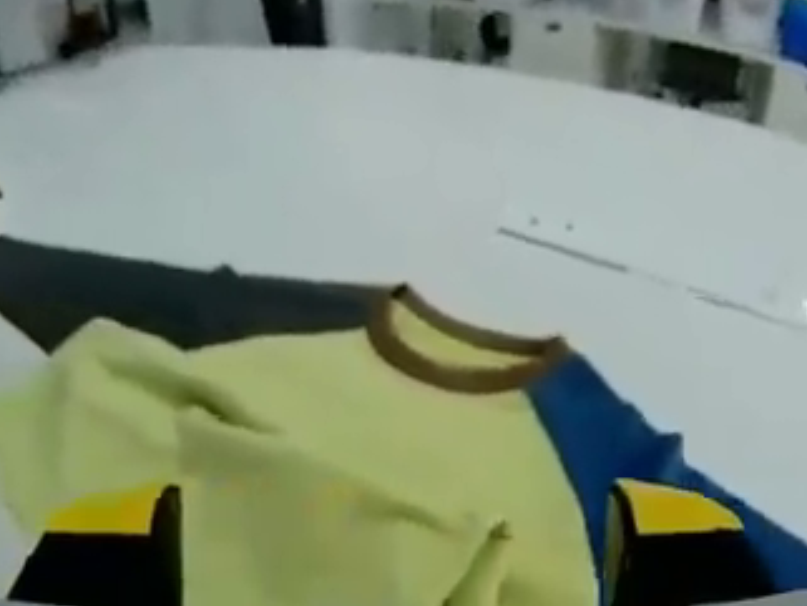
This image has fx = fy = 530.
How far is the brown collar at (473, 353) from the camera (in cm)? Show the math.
True span ≈ 11.9 cm
Endpoints: (371, 320), (541, 376)
Apparent span = √((541 - 371)² + (376 - 320)²) = 179 px
Distance = focal length · true span / apparent span = 530 · 11.9 / 179 = 35.2 cm
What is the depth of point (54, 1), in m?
4.36
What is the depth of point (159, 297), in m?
0.39
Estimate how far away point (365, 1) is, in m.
2.75
